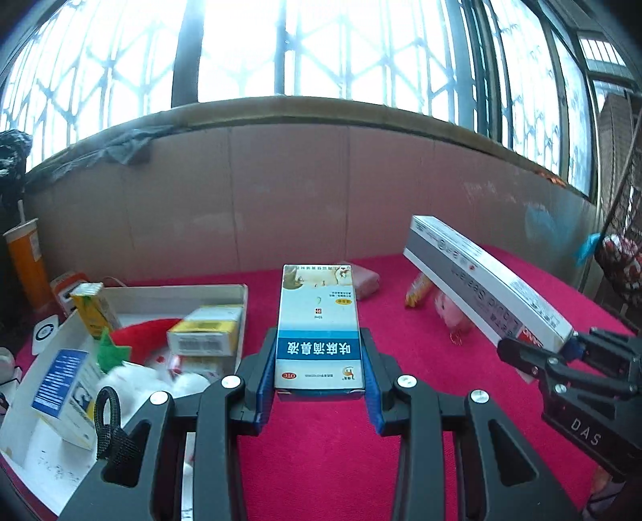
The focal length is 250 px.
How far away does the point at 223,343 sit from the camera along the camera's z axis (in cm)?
17.5

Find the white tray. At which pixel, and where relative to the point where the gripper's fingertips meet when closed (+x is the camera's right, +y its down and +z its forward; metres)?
(225,291), offset (-0.113, -0.009, 0.156)

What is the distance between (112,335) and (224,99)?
0.377 meters

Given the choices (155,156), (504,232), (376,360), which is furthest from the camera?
(504,232)

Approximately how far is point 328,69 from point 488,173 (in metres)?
0.487

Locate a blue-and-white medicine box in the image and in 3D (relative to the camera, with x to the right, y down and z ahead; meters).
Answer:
[317, 329], at (0.000, 0.025, 0.103)

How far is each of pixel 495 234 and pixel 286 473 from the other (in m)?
0.708

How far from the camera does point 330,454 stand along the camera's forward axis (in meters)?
0.142

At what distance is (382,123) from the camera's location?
0.408m

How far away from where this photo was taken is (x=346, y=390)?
8.7 cm

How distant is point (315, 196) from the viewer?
1.295 feet

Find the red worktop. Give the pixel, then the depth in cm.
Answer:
(321, 449), 14.6 cm

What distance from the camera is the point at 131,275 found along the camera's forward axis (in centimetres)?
35.4

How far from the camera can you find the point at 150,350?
20.0cm

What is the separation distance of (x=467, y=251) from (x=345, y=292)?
0.369 feet

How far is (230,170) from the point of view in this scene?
0.342 metres

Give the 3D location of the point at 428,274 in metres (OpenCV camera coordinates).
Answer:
(0.096, 0.004, 0.200)

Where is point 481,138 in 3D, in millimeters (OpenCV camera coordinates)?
(427, -345, 472)

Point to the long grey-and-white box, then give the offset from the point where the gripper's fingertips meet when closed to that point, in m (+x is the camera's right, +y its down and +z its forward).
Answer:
(482, 281), offset (0.116, -0.027, 0.015)

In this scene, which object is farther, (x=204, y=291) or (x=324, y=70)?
(x=324, y=70)

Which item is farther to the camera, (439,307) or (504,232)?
(504,232)
